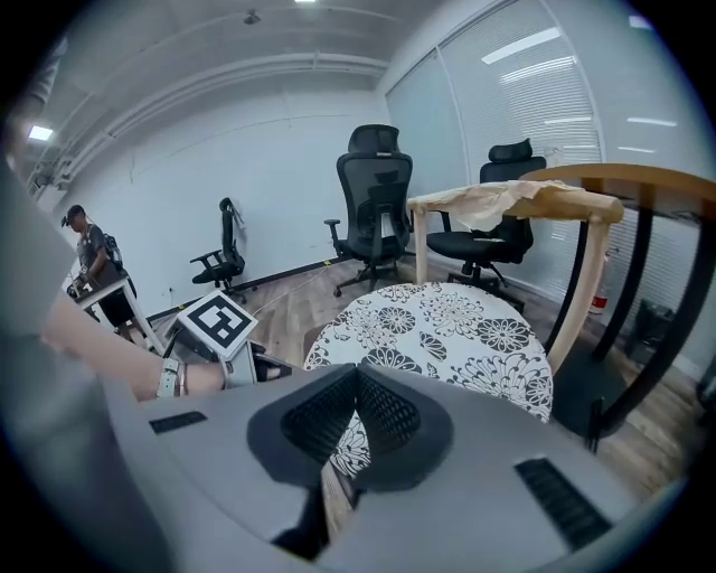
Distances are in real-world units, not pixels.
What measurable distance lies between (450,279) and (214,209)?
9.068 ft

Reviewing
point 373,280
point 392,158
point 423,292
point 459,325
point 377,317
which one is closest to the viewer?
point 459,325

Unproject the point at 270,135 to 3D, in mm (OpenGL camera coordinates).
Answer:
(-1125, 1858, -1581)

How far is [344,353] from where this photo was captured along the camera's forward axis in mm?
271

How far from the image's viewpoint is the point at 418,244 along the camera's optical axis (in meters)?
0.406

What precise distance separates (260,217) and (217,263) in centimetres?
82.1

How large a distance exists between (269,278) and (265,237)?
1.772 feet

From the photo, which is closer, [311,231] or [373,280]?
[373,280]

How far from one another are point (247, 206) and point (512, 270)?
2.879 metres

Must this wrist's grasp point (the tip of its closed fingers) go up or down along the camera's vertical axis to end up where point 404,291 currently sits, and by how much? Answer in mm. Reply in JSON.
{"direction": "up", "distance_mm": 32}

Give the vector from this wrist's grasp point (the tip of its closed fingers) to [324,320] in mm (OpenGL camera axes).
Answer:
(-229, -207, -1028)

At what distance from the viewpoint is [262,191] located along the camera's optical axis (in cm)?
179.6

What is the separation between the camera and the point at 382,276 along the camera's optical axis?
1398mm

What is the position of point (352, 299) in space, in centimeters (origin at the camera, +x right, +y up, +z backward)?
(-5.1, -13.2, -134.3)

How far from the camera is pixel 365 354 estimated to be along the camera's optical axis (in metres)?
0.269

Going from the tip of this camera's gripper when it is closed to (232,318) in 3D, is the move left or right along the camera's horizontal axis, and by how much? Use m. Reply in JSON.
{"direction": "left", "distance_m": 0.130}

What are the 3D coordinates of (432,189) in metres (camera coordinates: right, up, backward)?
(0.821, 1.048, -1.671)

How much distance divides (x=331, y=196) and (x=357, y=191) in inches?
53.80

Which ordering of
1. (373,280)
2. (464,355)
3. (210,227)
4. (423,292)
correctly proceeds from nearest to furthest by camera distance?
(464,355) < (423,292) < (373,280) < (210,227)

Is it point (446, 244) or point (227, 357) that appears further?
point (446, 244)

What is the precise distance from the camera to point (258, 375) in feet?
0.509

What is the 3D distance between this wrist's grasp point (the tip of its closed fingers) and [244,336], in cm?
11.7

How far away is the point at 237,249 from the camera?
1.900m

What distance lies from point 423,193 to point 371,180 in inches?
49.55

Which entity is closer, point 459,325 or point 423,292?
point 459,325

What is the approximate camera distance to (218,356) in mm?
119

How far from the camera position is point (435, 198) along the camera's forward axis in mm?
328
